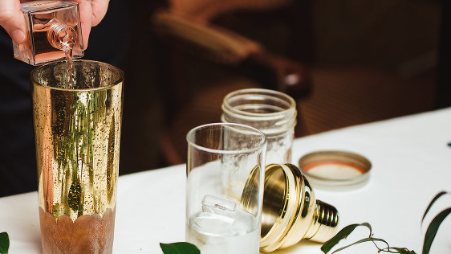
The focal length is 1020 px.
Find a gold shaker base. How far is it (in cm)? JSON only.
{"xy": [79, 237], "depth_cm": 84.4}
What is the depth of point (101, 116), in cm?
81.0
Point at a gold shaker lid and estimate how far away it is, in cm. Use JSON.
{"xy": [293, 210], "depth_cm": 85.2}
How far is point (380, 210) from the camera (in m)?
0.95
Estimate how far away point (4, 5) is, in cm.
86.0
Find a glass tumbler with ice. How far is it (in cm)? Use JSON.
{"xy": [224, 203], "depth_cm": 84.0}
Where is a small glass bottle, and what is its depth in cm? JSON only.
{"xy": [50, 31], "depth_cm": 86.0}
